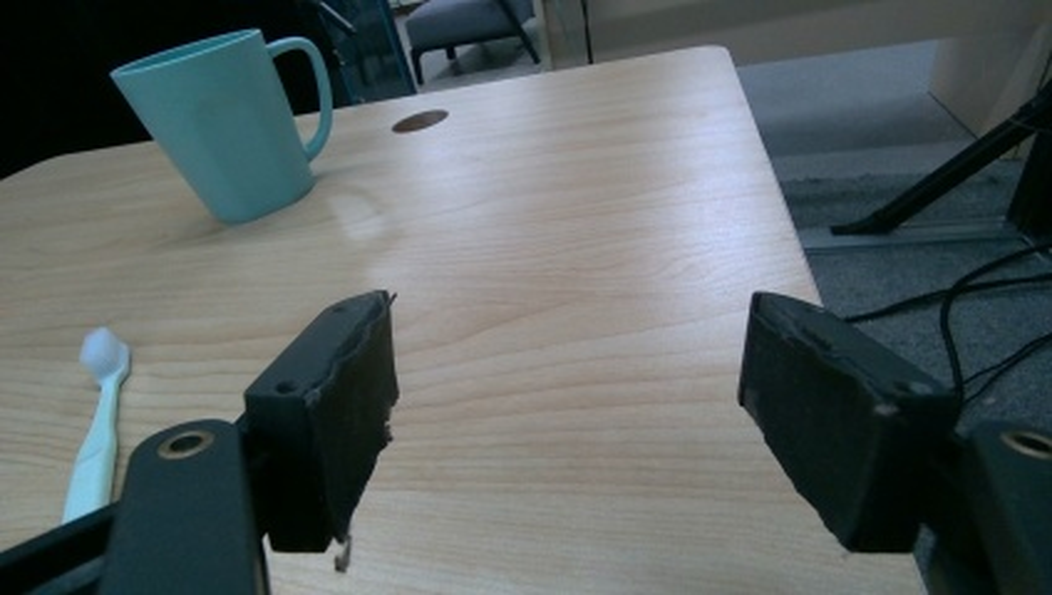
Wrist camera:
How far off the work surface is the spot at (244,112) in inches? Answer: 2.5
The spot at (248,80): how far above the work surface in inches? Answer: 3.1
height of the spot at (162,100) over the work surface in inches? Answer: 3.3
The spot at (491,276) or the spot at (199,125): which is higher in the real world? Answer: spot at (199,125)
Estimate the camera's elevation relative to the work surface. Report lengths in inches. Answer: 5.0
